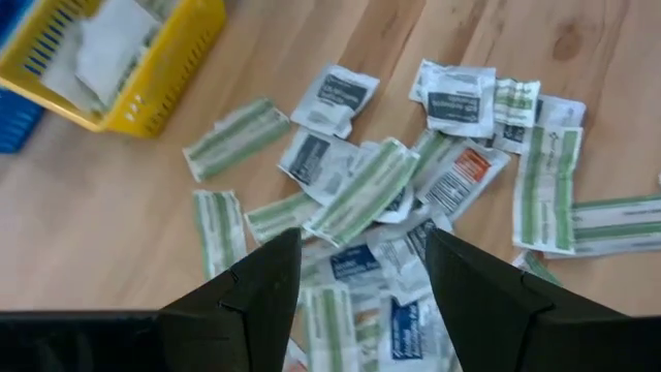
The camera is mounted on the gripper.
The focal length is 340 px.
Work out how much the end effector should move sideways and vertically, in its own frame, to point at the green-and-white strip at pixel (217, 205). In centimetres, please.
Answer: Go 9.7 centimetres left and 4.2 centimetres down.
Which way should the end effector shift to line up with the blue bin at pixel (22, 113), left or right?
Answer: Going by the photo, left.
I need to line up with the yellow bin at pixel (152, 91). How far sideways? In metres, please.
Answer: That's 0.142 metres left.
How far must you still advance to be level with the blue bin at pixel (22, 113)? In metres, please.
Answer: I'd say 0.184 metres.
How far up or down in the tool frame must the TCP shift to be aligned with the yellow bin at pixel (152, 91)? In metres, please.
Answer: You'd move 0.039 metres up.
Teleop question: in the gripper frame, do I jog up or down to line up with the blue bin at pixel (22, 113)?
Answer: It's up.
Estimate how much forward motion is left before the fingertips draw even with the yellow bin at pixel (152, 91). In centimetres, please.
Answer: Close to 15.5 centimetres.
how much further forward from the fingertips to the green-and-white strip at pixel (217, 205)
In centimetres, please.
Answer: 13.4 centimetres forward.
